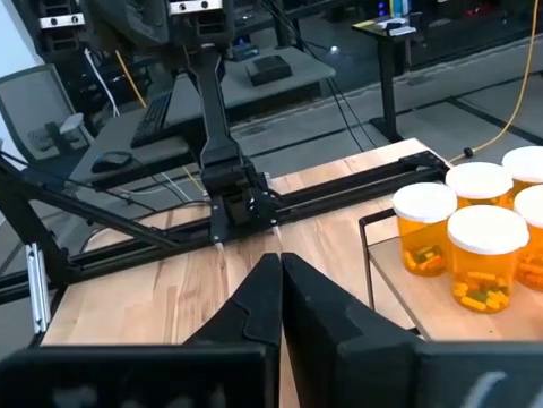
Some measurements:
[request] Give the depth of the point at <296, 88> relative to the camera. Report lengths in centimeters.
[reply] 95.9 cm
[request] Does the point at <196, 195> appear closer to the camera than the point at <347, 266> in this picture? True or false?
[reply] false
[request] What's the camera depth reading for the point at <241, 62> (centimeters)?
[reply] 124.7 cm
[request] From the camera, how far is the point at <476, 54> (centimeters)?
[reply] 351.4 cm
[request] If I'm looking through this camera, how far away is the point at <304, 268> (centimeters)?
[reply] 9.2 cm
